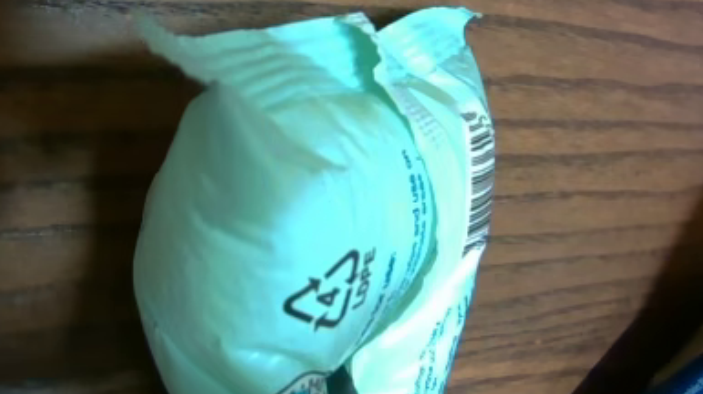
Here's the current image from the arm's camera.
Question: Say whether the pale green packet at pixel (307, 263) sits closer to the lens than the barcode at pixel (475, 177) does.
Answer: yes

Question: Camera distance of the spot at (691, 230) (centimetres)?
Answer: 20.6 cm

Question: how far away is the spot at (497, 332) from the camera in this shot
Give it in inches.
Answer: 6.3 in

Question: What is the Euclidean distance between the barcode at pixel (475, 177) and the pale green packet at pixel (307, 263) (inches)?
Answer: 1.8 in

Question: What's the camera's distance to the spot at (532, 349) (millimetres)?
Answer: 172 mm

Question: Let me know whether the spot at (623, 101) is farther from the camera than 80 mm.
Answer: yes

